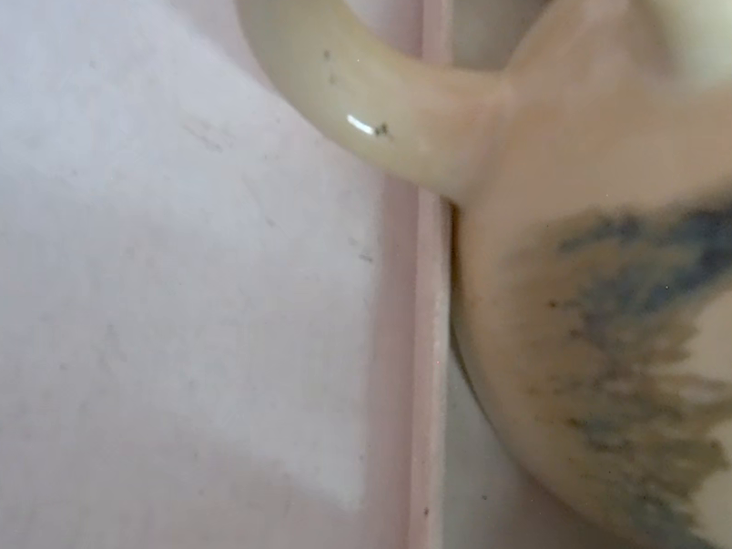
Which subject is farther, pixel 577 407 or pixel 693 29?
pixel 577 407

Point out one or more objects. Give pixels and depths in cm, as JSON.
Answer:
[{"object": "cream mug", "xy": [719, 320], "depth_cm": 5.7}]

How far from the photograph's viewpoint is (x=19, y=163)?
8.4 cm

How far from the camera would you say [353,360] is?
100 millimetres

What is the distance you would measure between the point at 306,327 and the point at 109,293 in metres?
0.03

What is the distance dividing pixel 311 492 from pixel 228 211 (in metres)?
0.04

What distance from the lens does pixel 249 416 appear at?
0.09m

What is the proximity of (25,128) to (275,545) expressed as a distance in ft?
0.21

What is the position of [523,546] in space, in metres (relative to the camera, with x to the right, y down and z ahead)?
(0.029, 0.046, 0.104)

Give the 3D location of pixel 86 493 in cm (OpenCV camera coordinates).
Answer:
(-3.6, 2.7, 8.2)

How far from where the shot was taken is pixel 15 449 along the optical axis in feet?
0.26

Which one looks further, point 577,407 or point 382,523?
point 382,523

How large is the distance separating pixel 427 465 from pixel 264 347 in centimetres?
3.0

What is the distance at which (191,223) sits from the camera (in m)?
0.09

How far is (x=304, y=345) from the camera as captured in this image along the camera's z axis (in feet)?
0.32

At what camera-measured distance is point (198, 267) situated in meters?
0.09

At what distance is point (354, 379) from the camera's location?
0.326 ft

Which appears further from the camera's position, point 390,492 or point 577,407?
point 390,492
